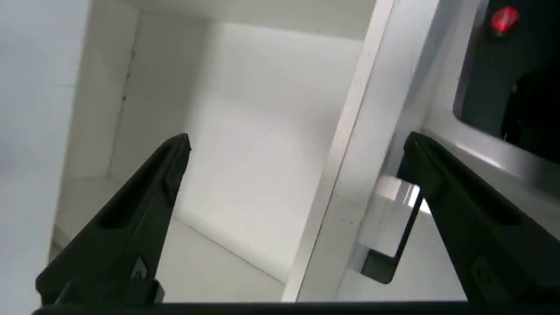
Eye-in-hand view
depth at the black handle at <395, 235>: 25cm
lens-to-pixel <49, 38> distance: 20cm
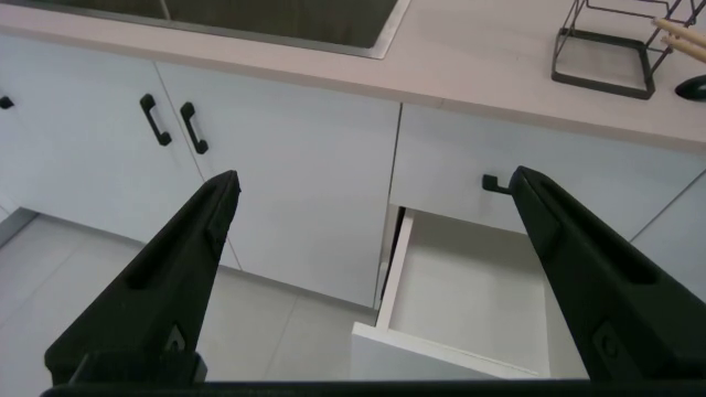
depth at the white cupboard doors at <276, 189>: 68cm
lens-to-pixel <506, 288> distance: 72cm
